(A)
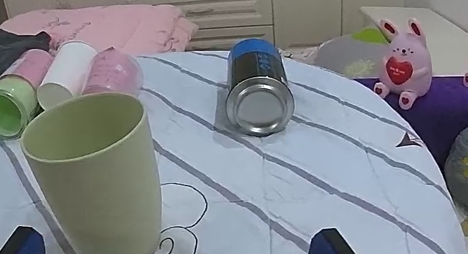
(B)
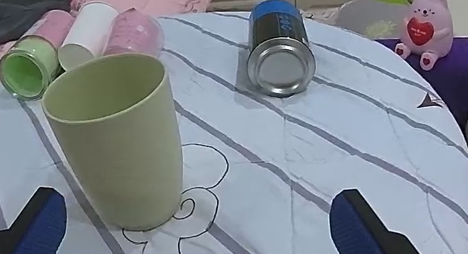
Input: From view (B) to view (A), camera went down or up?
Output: up
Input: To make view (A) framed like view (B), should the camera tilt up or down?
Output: down
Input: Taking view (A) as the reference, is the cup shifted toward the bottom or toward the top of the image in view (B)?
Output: toward the top
